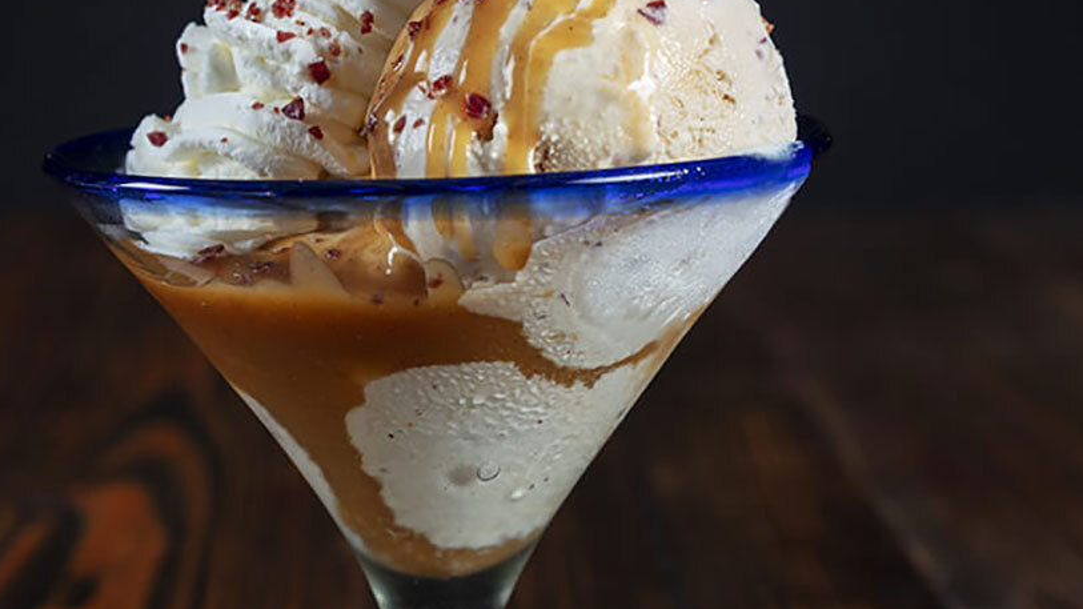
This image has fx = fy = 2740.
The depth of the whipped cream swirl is 0.45 m.
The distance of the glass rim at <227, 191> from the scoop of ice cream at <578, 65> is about 0.06 m.
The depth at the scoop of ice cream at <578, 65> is 0.42 m.
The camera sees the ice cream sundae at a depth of 0.42 m.
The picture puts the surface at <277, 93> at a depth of 0.45 m.
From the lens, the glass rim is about 0.40 m away.
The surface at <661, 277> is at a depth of 0.42 m.
